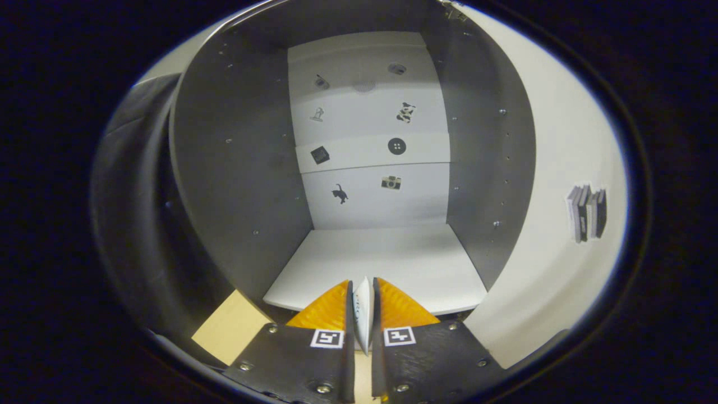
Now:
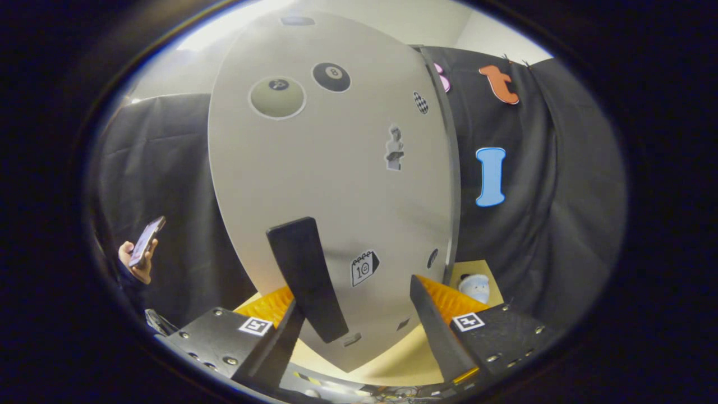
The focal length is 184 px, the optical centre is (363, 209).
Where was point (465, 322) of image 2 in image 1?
on the gripper
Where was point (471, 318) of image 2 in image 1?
on the gripper
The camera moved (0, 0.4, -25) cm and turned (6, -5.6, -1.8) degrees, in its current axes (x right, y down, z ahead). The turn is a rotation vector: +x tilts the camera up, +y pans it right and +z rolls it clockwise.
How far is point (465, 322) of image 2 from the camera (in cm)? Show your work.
Same point in image 1: it moves with the camera, so can't triangulate
Depth by eye ≈ 6.7 cm
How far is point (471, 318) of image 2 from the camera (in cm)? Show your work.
Same point in image 1: it moves with the camera, so can't triangulate
Depth by eye ≈ 6.9 cm
